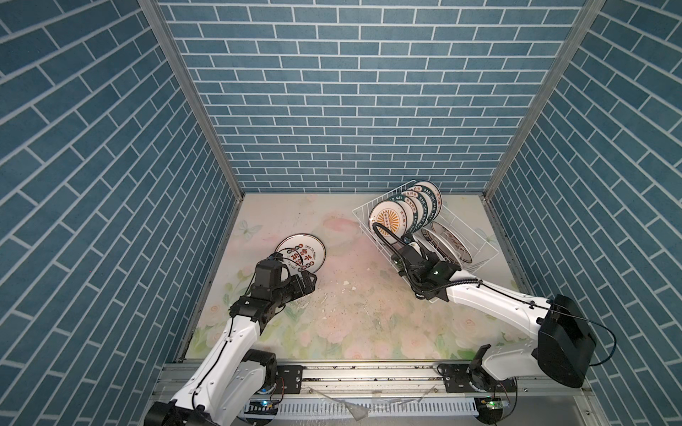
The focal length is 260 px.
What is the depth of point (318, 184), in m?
1.240
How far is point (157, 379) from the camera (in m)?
0.752
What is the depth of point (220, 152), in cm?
106.3
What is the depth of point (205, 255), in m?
1.002
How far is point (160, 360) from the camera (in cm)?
76.1
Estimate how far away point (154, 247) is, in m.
0.734
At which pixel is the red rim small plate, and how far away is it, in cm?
(438, 194), 102.9 cm
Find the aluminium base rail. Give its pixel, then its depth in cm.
(286, 377), 74.8 cm
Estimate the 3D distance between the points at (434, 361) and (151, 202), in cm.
94.3
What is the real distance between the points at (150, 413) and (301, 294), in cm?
38.3
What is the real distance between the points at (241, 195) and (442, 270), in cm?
101.6
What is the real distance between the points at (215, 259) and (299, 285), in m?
0.525
